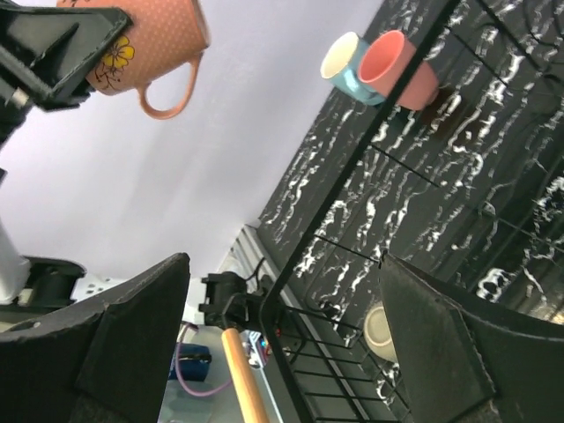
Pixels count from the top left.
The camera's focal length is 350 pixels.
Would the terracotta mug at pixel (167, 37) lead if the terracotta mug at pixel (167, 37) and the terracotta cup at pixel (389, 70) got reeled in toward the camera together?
yes
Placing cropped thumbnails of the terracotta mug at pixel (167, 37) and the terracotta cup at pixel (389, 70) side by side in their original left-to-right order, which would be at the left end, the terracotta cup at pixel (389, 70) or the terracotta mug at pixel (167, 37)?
the terracotta mug
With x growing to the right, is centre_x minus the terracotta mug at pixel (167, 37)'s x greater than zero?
yes
